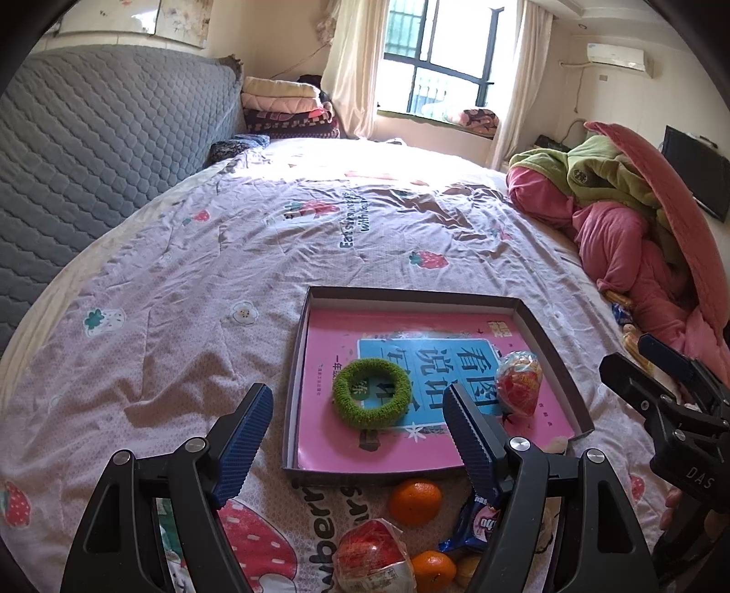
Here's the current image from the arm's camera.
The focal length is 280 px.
Is point (287, 130) or point (285, 485) the nearer one?

point (285, 485)

Is point (455, 395) or point (399, 259) the nearer one?

point (455, 395)

Is point (446, 288) or point (420, 95) the nearer one?

point (446, 288)

